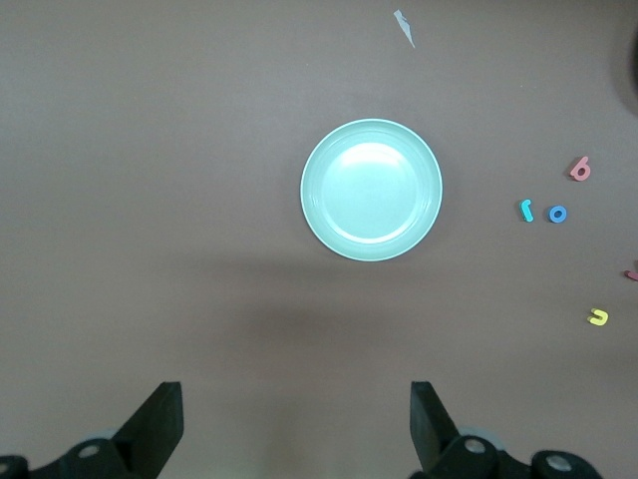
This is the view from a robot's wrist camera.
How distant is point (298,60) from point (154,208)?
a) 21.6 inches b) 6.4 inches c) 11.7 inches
c) 11.7 inches
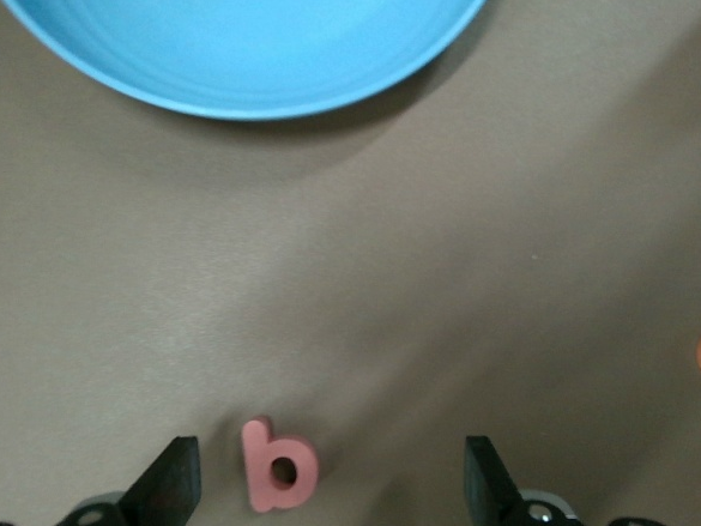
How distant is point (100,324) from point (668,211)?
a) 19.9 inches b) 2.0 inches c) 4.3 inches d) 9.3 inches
d) 9.3 inches
